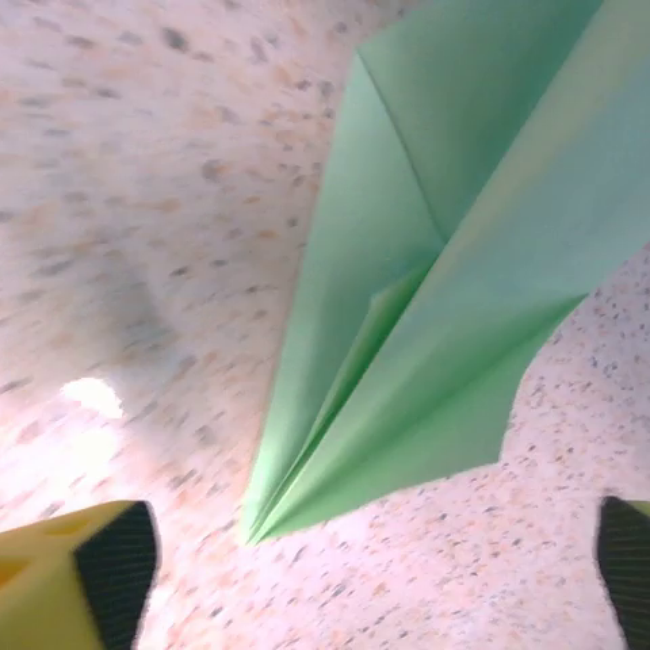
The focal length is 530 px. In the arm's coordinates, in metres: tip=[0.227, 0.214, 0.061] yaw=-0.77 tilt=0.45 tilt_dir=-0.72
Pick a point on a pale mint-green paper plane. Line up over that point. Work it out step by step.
Pale mint-green paper plane: at (477, 259)
Spot straight below the gripper: (285, 383)
Error right in the picture ~ 0.052 m
Error up in the picture ~ 0.028 m
Picture right, in the arm's axes = (cos(yaw), sin(yaw)) = (cos(-0.77), sin(-0.77)) = (0.718, -0.696)
Picture up, in the arm's axes = (-sin(yaw), cos(yaw)) = (0.696, 0.718)
Move = error right * picture right + error up * picture up = 0.052 * (0.718, -0.696) + 0.028 * (0.696, 0.718) = (0.057, -0.016) m
Target = tip + move = (0.227, 0.214) + (0.057, -0.016) = (0.284, 0.198) m
Length of the move = sqrt(0.057**2 + (-0.016)**2) = 0.059 m
Lined up before the move (within 0.02 m)? 0.059 >= 0.02, so no
